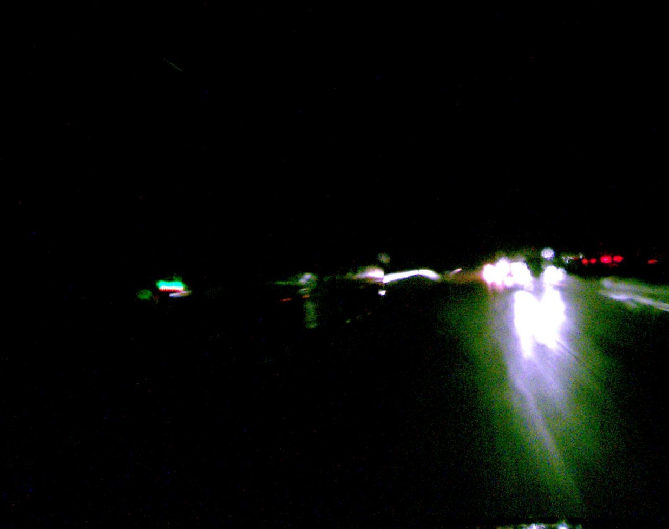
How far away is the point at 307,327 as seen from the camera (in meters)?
10.4

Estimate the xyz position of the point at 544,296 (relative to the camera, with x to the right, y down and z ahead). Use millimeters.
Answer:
(10395, 1531, 22322)

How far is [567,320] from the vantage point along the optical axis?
12.6 m

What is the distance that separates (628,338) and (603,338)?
52 cm

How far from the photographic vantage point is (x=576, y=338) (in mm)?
9726

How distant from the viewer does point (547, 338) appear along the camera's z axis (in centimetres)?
997

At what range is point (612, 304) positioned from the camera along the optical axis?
16.2m

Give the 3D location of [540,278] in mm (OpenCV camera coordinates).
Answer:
(14347, 908, 31427)

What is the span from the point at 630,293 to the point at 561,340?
11.7 m

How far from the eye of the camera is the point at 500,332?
11.3 metres

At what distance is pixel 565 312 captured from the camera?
14.7 m

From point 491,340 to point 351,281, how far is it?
4.62 metres

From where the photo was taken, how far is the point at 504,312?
15.8m

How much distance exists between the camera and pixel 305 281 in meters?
10.0

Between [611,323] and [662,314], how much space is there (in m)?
2.58

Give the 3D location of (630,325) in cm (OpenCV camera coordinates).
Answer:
(753, 153, 1101)
